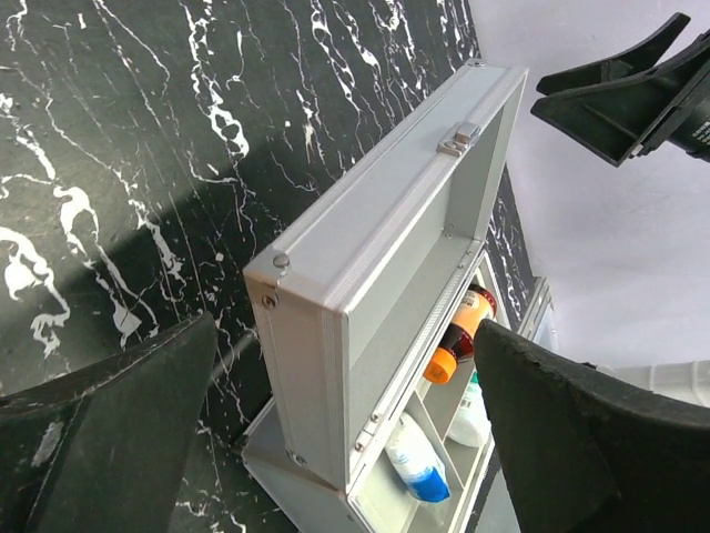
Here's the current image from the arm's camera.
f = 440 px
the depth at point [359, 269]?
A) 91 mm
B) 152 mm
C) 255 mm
B
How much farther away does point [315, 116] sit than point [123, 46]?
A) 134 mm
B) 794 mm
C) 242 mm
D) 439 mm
A
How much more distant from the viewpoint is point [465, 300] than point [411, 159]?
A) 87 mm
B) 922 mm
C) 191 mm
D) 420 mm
C
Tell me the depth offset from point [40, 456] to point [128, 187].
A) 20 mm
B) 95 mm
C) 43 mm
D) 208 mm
D
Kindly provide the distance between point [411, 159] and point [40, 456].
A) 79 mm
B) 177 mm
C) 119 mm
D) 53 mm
B
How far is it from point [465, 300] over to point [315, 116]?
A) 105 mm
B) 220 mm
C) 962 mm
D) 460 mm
B
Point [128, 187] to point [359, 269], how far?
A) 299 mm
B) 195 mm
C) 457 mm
B
